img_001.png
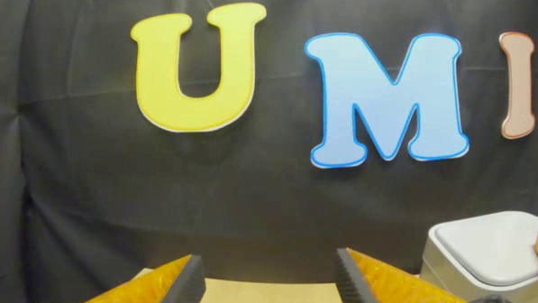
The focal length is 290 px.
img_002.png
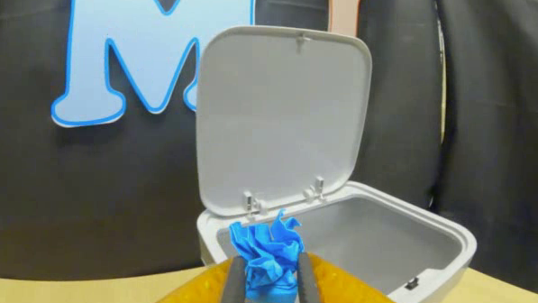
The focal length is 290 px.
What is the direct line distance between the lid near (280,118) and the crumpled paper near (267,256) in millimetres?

Approx. 175 millimeters

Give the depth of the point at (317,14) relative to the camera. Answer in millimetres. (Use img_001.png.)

Approx. 566 millimeters

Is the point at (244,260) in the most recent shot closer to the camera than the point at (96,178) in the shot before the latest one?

Yes

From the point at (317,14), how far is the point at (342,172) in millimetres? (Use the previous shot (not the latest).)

Approx. 405 millimeters

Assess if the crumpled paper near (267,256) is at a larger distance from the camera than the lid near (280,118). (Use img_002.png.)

No

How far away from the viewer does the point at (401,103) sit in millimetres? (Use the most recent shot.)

Approx. 659 millimeters

